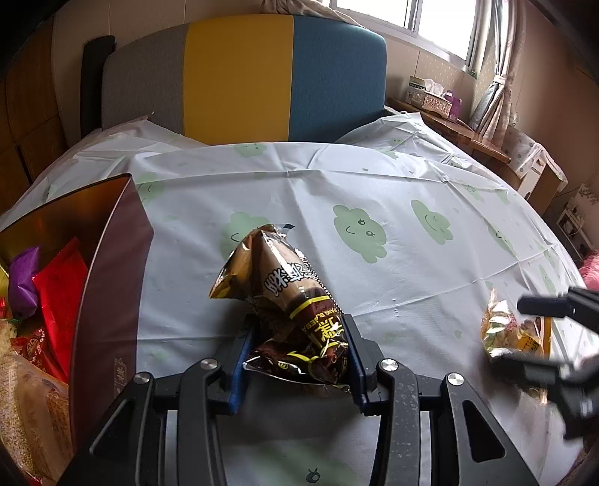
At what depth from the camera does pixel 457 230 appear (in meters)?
0.214

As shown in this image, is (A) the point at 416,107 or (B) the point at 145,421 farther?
(A) the point at 416,107

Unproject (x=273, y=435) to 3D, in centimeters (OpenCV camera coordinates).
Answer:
(-1.1, 8.4, 8.6)

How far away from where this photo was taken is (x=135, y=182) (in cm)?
20.0

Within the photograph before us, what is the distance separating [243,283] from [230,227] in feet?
0.287

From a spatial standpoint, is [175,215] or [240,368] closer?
[240,368]

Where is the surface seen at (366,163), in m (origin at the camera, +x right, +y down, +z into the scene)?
(0.095, -0.131, 0.282)

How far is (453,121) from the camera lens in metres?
0.807

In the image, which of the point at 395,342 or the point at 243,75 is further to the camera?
the point at 243,75

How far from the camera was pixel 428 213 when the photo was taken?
0.226 m

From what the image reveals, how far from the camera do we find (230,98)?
61.7 centimetres

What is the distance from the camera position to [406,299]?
14.9cm

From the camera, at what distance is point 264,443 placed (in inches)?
3.25

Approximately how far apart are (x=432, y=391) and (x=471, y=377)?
0.309 feet

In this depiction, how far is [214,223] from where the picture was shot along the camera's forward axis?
176 millimetres

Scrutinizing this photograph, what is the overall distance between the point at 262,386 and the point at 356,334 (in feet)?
0.179

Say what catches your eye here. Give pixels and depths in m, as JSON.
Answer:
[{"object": "tissue box", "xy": [431, 99], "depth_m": 0.728}, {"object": "dark red box", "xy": [112, 269], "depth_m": 0.090}]

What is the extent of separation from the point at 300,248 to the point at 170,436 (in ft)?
0.487
